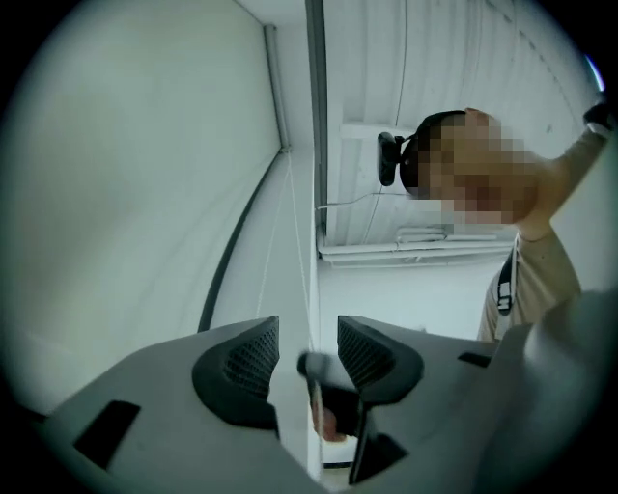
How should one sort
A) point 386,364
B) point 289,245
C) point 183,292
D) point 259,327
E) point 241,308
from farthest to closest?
point 289,245
point 241,308
point 183,292
point 259,327
point 386,364

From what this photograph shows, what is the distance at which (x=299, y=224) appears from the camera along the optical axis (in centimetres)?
43.9

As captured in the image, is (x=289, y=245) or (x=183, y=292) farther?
(x=289, y=245)

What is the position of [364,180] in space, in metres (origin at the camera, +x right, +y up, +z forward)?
(0.570, 0.694, 1.406)

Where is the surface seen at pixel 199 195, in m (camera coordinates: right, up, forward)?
(-0.254, 0.118, 0.279)

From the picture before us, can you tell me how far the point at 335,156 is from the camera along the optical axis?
1.03 m

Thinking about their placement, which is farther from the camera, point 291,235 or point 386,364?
point 291,235

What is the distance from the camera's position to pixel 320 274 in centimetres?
203.9

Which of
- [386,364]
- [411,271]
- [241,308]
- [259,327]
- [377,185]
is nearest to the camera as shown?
[386,364]

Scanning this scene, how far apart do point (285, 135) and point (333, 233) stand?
1202 mm

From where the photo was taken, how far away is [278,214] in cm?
48.1

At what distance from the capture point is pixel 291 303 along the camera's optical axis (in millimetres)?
298

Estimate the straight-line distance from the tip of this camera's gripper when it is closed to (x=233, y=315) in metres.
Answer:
0.28

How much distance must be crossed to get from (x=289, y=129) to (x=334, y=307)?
1863mm

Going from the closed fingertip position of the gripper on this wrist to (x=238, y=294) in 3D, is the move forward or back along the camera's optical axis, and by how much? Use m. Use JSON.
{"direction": "forward", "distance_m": 0.210}

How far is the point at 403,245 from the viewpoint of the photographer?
162.7 centimetres

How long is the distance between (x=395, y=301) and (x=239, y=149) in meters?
2.18

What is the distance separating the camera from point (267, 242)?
1.340 ft

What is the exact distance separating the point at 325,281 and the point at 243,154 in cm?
178.2

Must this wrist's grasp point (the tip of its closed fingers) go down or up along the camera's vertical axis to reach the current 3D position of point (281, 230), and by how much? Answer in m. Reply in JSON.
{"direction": "up", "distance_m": 0.104}

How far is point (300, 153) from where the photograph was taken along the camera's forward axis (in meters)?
0.82

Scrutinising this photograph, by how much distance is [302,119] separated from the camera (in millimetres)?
747

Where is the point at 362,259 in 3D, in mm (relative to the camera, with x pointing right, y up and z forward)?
(657, -153, 1771)

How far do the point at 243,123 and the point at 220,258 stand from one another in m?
0.51

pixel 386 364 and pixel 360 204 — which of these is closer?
pixel 386 364

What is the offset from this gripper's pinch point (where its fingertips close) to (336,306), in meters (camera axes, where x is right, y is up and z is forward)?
(0.327, -0.705, 1.658)

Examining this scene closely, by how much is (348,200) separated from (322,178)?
0.41m
